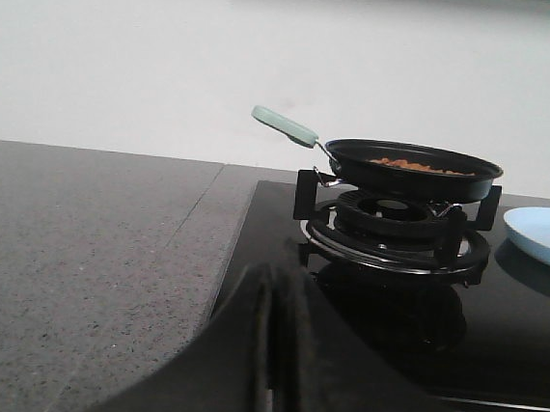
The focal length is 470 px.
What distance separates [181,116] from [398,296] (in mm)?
480

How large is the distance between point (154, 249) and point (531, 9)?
0.603m

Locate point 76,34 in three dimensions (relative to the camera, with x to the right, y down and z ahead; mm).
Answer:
(-288, -249, 689)

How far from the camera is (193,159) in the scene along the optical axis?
74.6cm

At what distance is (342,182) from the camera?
0.440 meters

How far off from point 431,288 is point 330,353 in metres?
0.329

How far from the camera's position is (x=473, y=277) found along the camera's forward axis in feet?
1.335

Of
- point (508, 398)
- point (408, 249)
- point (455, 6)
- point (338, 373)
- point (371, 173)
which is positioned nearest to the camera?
point (338, 373)

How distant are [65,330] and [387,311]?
0.211m

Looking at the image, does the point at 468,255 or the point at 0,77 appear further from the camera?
the point at 0,77

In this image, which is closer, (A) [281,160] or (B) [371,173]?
(B) [371,173]

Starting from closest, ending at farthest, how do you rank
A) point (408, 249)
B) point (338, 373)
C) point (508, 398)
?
point (338, 373), point (508, 398), point (408, 249)

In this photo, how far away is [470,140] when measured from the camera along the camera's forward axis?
716 mm

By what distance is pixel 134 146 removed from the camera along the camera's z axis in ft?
2.436

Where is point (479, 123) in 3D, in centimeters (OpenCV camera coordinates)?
(30.6, -12.3, 70.7)

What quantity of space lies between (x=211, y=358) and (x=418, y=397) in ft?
0.097

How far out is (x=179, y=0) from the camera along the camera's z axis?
0.667 metres

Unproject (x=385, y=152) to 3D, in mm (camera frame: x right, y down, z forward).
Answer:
(124, -60, 528)

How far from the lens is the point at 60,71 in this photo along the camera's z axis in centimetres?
70.8

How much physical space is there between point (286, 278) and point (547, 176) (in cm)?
74.5

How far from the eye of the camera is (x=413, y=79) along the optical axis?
68.9 centimetres

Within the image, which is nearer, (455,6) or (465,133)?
(455,6)

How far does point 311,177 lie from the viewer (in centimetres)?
44.3
